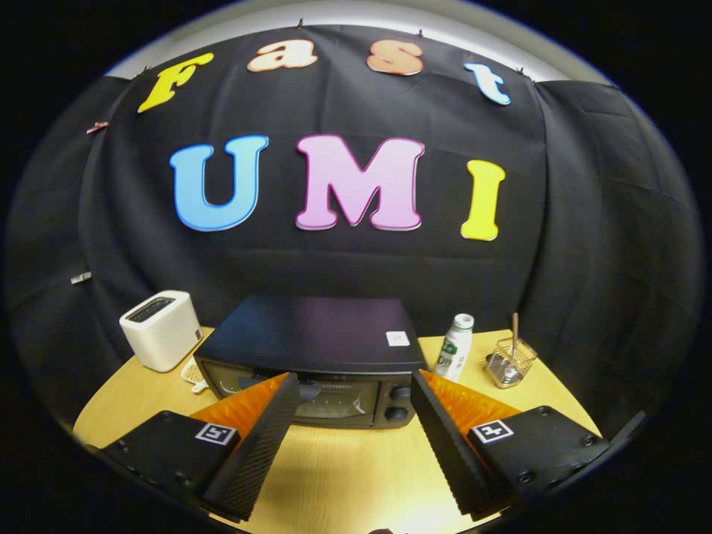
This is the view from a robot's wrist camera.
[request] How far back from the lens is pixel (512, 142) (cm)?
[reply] approx. 68.8 cm
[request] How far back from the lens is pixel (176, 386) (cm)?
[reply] approx. 37.5 cm
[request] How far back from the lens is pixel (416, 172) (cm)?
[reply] approx. 68.3 cm
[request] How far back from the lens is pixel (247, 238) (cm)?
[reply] approx. 66.7 cm
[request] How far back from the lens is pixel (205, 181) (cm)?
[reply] approx. 59.0 cm
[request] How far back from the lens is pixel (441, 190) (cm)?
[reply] approx. 71.1 cm
